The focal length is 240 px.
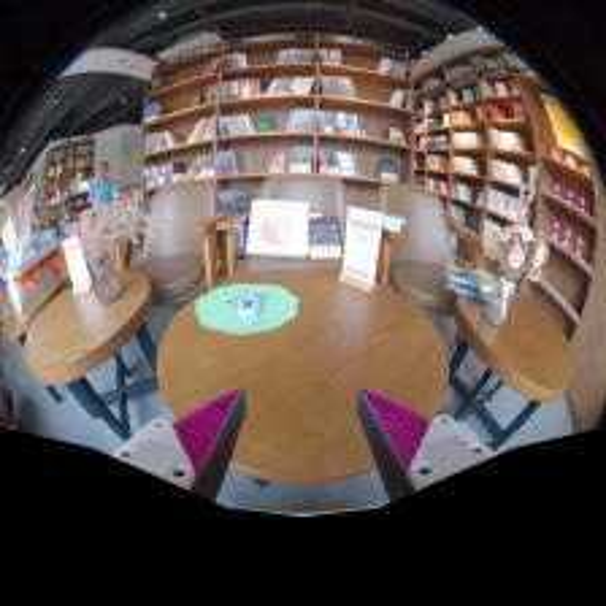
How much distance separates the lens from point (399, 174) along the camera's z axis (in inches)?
78.30

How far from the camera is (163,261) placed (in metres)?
1.089

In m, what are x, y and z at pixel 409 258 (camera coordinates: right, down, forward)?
(0.583, -0.240, 1.192)

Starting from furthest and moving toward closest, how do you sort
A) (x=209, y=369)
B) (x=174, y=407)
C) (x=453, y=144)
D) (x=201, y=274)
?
(x=453, y=144) > (x=201, y=274) > (x=209, y=369) > (x=174, y=407)

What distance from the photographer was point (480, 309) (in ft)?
1.892

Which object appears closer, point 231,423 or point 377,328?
point 231,423

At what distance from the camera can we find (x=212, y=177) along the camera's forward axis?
1.859 meters

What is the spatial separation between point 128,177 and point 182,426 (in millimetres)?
6521

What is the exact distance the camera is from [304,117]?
5.104 ft

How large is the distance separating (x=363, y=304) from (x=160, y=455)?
55.5cm

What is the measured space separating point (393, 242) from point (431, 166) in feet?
9.384

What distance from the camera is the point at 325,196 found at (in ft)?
3.804

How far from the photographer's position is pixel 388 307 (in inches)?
22.63

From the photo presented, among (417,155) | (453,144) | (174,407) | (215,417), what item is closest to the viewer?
(215,417)

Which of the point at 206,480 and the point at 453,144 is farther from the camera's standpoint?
the point at 453,144

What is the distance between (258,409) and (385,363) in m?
0.236

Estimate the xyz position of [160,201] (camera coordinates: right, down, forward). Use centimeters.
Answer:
(-84.6, -59.9, 112.5)

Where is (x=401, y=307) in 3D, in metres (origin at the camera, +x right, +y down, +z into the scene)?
(0.253, 0.012, 0.574)

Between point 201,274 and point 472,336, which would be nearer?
point 472,336

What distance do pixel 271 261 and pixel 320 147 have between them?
1.518 meters

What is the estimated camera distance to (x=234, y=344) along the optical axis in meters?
0.434

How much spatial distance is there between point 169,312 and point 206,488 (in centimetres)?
163.9

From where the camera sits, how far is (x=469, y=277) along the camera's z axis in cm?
66.6
